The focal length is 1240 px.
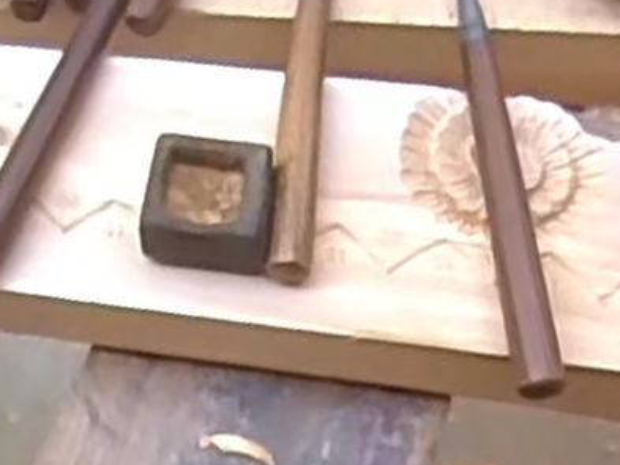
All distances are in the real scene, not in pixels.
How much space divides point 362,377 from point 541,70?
0.522ft

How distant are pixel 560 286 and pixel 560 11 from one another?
139 millimetres

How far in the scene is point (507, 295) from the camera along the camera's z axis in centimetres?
47.6

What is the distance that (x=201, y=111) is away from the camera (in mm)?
521

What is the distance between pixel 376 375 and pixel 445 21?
0.520 feet

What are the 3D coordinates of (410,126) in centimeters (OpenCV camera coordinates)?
(4.2, -4.5, 52.6)

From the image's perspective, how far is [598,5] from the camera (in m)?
0.559

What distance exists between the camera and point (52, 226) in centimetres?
49.6

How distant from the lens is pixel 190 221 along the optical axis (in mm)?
479

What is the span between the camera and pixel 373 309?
0.484m

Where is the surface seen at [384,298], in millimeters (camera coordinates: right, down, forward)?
(28, 25, 486)

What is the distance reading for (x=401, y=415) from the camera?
1.708 feet

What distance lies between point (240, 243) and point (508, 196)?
0.108 metres

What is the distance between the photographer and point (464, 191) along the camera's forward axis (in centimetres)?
51.3

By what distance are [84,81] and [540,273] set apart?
207mm

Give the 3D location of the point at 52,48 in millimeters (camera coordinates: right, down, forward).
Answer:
(-114, -81, 535)

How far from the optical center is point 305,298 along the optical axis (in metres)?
0.486
